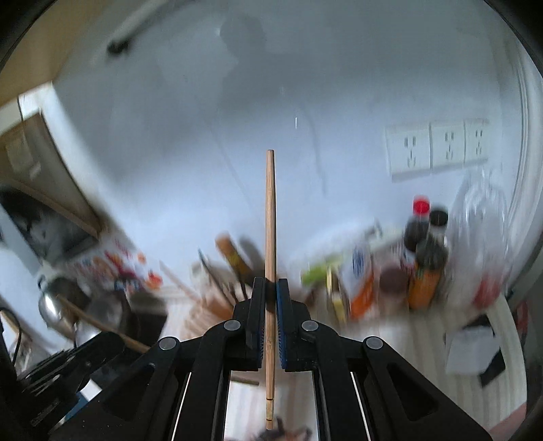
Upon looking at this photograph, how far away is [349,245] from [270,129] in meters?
0.245

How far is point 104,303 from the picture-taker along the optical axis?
1.648 feet

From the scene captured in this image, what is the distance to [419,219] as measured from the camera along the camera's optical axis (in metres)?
0.314

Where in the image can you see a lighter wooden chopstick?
(270, 217)

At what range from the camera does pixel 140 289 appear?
67.9 cm

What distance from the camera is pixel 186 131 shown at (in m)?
0.296

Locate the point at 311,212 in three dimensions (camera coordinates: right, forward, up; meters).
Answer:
(0.071, 0.384, 0.034)

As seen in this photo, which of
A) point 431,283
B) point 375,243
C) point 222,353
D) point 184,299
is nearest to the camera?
point 222,353

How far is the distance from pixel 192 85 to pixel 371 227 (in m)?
0.393

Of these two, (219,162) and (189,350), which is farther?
(219,162)

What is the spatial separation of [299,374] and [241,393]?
135mm

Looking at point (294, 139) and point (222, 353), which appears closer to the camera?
point (222, 353)

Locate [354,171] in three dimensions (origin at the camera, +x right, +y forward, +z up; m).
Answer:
(0.136, 0.319, 0.099)

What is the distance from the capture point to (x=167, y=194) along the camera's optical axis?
0.382 m

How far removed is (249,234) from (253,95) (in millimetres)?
271

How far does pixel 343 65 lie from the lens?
21.1cm

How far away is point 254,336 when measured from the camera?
7.4 cm

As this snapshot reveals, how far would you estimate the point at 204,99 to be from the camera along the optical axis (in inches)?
10.23
